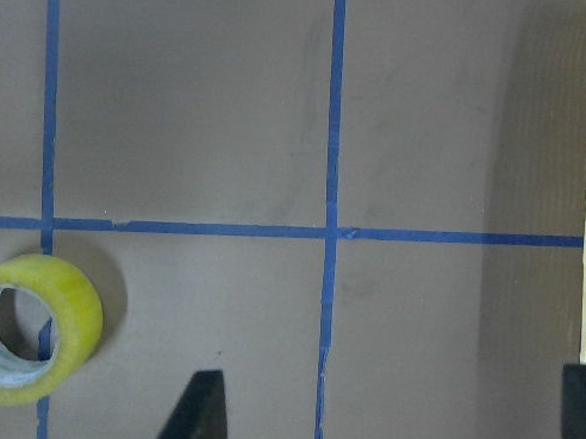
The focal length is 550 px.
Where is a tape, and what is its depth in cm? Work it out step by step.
Location: (4, 378)
Endpoints: (33, 255), (33, 400)
Size in the image = 400 - 255 = 145 px
Real size ~ 11.5 cm
Distance from the camera = focal length * real size / size in the image = 550 * 11.5 / 145 = 43.6 cm
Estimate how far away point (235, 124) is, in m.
0.480
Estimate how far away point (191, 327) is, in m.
0.484
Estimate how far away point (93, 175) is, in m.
0.476
